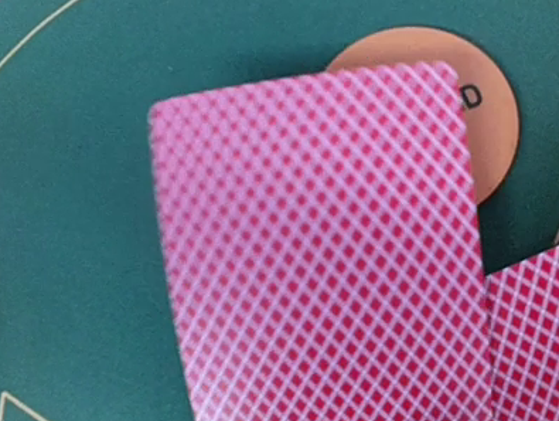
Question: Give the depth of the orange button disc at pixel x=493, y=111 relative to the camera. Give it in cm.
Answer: 9.9

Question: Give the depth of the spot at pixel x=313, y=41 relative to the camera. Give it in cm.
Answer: 11.8

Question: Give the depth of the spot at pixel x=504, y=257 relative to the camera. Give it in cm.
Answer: 9.6

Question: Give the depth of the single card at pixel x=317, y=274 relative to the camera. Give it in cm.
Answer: 9.0

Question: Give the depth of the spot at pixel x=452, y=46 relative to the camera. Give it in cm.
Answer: 10.4

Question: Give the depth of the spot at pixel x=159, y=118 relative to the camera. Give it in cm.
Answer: 9.7

